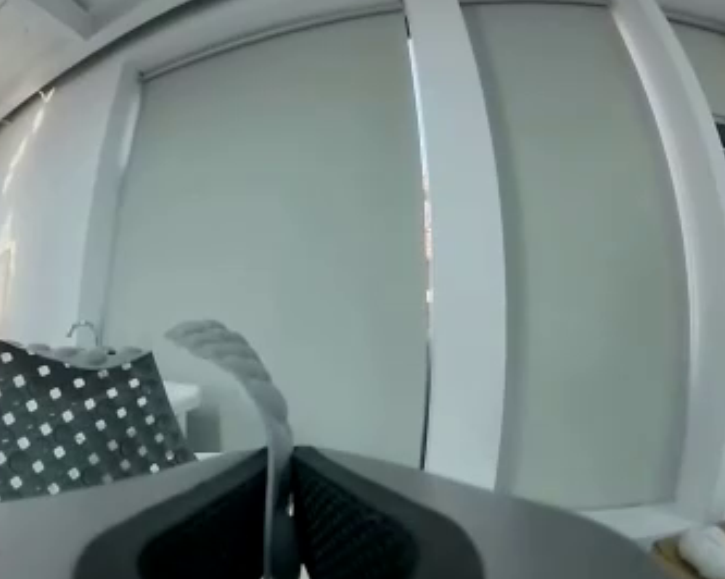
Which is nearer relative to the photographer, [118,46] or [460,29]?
[460,29]

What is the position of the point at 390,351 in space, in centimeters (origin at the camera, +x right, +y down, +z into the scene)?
(10.4, 22.2, 119.3)

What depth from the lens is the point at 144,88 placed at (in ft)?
5.116

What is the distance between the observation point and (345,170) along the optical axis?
1291 millimetres

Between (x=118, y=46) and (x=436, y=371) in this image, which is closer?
(x=436, y=371)

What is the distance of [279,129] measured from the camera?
4.452ft

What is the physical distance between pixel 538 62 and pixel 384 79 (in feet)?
2.200

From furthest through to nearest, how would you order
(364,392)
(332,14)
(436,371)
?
(332,14)
(364,392)
(436,371)

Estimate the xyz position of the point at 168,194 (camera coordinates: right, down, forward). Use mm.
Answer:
(-949, -483, 1413)

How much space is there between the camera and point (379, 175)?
127.0cm

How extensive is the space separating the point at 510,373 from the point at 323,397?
2.178 feet

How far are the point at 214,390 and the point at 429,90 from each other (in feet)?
4.776

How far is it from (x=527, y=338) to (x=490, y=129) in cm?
77.7

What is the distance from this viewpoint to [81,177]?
1.350 m

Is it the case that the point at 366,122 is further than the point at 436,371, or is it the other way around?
the point at 366,122

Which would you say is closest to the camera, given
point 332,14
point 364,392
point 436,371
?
point 436,371

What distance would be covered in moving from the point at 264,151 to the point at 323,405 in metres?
1.111

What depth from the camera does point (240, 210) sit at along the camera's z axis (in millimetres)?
1339

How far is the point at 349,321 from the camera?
1224 mm

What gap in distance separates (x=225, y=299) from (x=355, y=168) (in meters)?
0.767

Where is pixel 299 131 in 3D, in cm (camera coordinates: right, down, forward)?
(-25.4, -69.5, 134.0)

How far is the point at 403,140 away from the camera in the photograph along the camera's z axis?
1273 millimetres

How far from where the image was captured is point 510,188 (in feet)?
3.860
